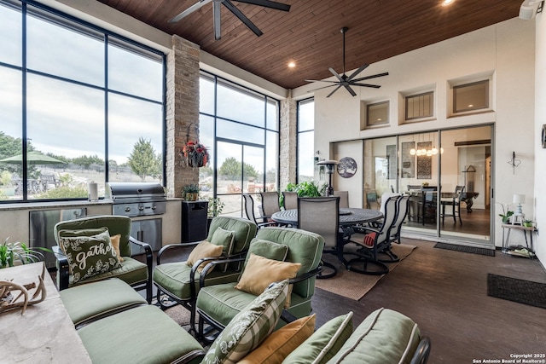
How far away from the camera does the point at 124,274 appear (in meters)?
2.24

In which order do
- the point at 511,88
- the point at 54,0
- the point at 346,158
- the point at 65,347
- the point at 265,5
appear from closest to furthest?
the point at 65,347 < the point at 265,5 < the point at 54,0 < the point at 511,88 < the point at 346,158

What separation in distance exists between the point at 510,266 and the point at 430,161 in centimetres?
255

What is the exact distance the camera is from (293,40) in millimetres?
5141

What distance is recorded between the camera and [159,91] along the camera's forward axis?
16.9 ft

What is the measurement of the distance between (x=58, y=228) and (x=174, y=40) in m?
4.23

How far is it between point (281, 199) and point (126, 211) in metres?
3.92

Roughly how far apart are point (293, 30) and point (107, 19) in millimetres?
3244

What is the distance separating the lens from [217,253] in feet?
7.32

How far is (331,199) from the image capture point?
3217 millimetres

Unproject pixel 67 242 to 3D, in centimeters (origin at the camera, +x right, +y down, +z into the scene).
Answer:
(-172, 51, 209)

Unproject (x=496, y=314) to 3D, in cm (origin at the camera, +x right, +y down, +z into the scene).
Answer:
(212, 126, 237)

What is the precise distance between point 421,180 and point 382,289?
3.72 metres

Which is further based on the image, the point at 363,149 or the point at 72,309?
the point at 363,149

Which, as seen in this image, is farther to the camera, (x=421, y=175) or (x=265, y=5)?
(x=421, y=175)

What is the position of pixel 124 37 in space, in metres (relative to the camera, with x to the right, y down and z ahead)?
(-2.75, -2.69, 4.62)

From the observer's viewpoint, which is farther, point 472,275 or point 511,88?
point 511,88

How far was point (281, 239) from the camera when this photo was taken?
2.09 m

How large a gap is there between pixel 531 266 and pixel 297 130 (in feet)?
19.9

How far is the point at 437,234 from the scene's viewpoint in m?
5.47

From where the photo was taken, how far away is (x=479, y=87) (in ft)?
16.9

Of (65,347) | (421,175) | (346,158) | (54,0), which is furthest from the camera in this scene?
(346,158)

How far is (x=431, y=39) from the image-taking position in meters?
5.20
